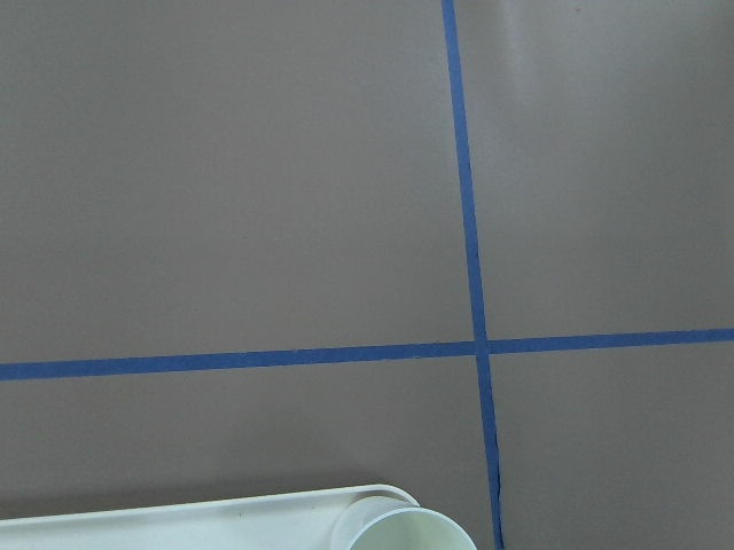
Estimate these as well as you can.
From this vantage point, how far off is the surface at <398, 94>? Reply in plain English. 0.406 m.
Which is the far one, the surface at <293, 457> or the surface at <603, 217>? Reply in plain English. The surface at <603, 217>, it's more distant.
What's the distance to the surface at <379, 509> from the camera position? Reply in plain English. The camera is 0.304 m from the surface at <379, 509>.
